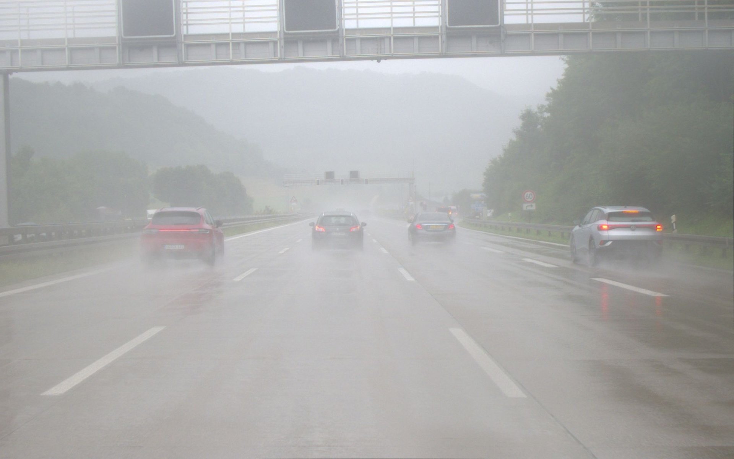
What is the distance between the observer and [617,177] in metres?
62.4

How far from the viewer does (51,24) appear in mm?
33063

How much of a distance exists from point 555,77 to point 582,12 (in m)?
1.77

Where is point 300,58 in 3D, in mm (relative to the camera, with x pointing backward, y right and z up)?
(-33701, -1650, 4252)

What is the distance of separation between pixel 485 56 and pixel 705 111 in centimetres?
2240

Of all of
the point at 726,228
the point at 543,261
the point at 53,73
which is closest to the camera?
the point at 53,73

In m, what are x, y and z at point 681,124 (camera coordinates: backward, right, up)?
(-53.95, 13.04, 4.10)

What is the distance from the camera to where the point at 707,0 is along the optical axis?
3452 centimetres

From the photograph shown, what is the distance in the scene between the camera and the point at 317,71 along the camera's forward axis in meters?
33.6

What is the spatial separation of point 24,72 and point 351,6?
28.3ft

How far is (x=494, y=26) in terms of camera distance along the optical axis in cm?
3335

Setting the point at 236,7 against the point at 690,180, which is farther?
the point at 690,180

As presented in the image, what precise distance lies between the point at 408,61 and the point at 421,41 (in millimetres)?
617

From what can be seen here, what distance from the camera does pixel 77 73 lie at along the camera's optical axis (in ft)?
109

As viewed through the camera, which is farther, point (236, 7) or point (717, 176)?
point (717, 176)

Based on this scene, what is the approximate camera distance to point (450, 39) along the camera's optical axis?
3359 centimetres

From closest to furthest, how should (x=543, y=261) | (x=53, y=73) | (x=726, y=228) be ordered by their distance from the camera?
1. (x=53, y=73)
2. (x=726, y=228)
3. (x=543, y=261)

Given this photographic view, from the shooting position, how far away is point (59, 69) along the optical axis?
3376 cm

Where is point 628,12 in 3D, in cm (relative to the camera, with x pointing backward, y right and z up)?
(-3467, 699, 558)

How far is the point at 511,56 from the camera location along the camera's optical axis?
33.6 metres

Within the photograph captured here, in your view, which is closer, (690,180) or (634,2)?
(634,2)

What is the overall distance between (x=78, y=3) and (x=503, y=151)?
11.5m

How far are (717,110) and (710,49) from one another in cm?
2007
